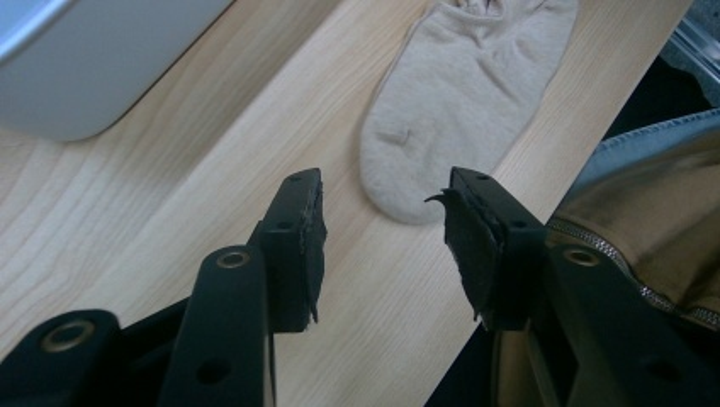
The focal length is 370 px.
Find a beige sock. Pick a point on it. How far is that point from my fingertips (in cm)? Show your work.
Where the fingertips would meet: at (376, 187), depth ≈ 10.8 cm
Beige sock: at (459, 95), depth ≈ 21.9 cm
Forward = object depth - fingertip depth = 21.9 - 10.8 = 11.1 cm
Right of the fingertips ≈ 5.4 cm
Down from the fingertips ≈ -6.0 cm
Distance = √(forward² + right² + down²) = √(11.1² + 5.4² + (-6.0)²) = 13.7 cm
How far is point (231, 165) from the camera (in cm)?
19.6
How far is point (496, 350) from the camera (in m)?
0.27
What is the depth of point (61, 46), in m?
0.13
